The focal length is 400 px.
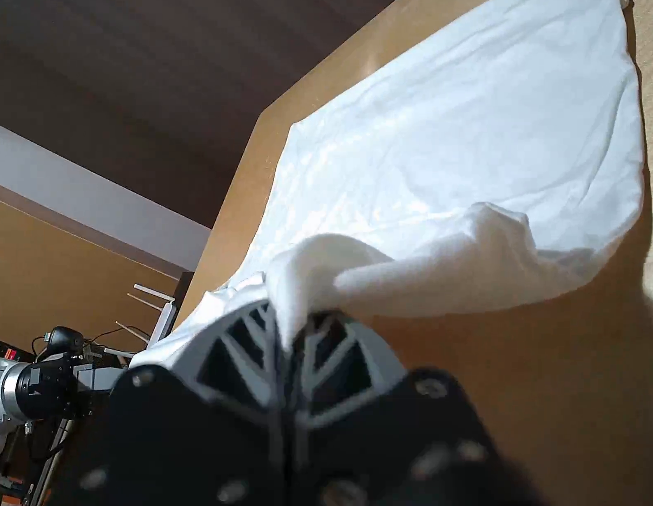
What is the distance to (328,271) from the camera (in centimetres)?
13.0

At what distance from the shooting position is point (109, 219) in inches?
60.19

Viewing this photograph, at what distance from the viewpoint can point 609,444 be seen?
0.17 meters

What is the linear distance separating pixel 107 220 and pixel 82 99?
44.46 inches

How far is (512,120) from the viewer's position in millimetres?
282

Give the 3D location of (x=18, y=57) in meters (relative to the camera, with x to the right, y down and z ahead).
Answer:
(-1.770, -1.085, 1.873)

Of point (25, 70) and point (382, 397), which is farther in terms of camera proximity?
point (25, 70)

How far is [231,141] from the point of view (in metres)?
2.19

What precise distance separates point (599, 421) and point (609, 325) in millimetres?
45

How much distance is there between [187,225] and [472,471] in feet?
5.86

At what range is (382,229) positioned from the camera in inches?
14.04

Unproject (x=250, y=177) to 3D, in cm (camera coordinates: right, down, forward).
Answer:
(-14.3, -14.1, 75.2)

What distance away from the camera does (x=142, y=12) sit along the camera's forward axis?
1.37 meters

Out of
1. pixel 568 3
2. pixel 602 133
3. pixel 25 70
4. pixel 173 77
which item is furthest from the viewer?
pixel 25 70

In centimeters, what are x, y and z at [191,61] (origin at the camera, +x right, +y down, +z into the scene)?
(-58.6, -82.5, 159.4)

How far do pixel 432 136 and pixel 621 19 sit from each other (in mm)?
168

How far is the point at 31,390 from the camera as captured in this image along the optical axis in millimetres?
427

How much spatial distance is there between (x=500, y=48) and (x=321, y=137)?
26.9 centimetres

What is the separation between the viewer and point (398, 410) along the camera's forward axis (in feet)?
0.25

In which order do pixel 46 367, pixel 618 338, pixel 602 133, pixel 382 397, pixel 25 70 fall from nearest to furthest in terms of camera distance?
pixel 382 397
pixel 618 338
pixel 602 133
pixel 46 367
pixel 25 70

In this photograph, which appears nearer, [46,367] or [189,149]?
[46,367]

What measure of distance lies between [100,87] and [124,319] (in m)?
1.30
